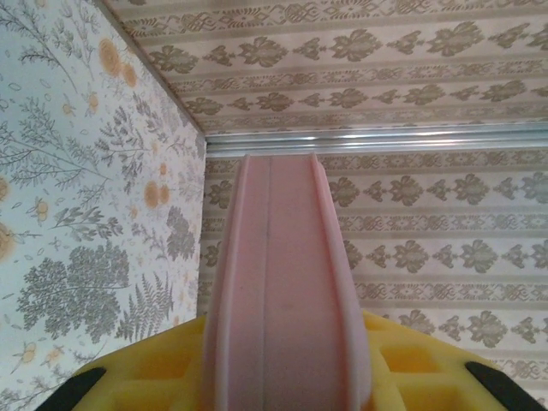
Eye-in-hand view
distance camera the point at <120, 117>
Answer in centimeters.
40.1 cm.
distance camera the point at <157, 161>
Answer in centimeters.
49.6 cm.
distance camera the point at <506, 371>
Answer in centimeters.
62.8 cm.
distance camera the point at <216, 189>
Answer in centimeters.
77.8 cm.
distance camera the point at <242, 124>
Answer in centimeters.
72.0 cm.
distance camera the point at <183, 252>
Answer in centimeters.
58.7 cm.
